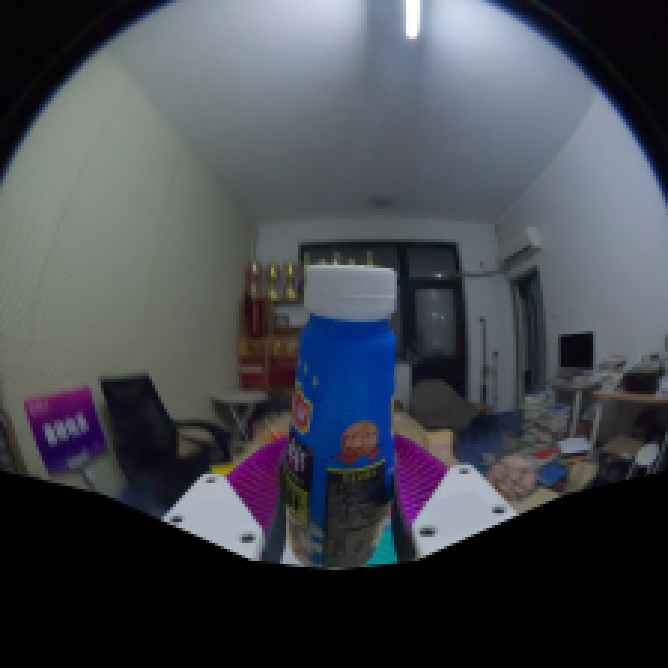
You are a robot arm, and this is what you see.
I want to know how far the spot at (296, 204) is from the camera.
1: 1.6 m 2: 3.1 m 3: 0.9 m 4: 0.5 m
2

How far is the spot at (296, 204) to the spot at (478, 371)?
1: 1.8 m 2: 3.4 m 3: 6.3 m 4: 1.0 m
2

Please estimate how far the spot at (183, 266) lies from the spot at (240, 427).
1: 3.4 m 2: 1.7 m 3: 6.9 m 4: 14.2 m
2

Camera-to-spot at (413, 171) range?
1: 8.7 m 2: 16.5 m 3: 2.4 m 4: 4.5 m
3

How far does the spot at (478, 371) lie from the point of view of this shot?
1: 1.6 m 2: 3.3 m 3: 0.4 m 4: 0.8 m
2

What distance is there between the spot at (421, 246) and the spot at (278, 368)?
1: 2.6 m 2: 1.4 m
1

